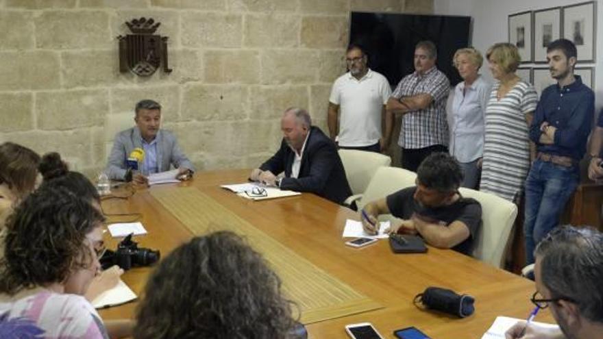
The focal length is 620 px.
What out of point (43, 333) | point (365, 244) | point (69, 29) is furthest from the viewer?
point (69, 29)

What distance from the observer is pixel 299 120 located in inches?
147

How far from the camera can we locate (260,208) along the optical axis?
10.1ft

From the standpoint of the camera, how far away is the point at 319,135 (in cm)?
377

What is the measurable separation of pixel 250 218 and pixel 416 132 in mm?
2328

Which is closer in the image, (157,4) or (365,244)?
(365,244)

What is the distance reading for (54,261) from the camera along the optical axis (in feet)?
4.47

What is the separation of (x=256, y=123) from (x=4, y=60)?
6.42ft

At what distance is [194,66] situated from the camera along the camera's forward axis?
488 cm

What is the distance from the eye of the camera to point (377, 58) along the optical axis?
532 cm

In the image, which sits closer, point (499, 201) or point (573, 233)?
point (573, 233)

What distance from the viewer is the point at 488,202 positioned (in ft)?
8.28

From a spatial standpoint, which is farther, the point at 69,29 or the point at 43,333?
the point at 69,29

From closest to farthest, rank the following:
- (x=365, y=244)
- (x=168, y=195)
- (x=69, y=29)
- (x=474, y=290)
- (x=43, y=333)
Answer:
1. (x=43, y=333)
2. (x=474, y=290)
3. (x=365, y=244)
4. (x=168, y=195)
5. (x=69, y=29)

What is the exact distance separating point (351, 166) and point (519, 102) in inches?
45.1

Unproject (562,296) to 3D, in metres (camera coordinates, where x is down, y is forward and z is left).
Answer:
(0.27, 1.33, -0.56)

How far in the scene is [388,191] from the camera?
10.7ft

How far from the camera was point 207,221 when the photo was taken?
2.81 meters

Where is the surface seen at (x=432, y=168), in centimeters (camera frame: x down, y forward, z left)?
(-1, 247, -52)

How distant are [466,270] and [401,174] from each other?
114 cm

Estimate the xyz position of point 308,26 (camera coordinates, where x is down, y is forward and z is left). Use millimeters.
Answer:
(-1220, 5258, -55)

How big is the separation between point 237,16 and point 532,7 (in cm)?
226

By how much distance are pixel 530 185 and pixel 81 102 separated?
319 centimetres
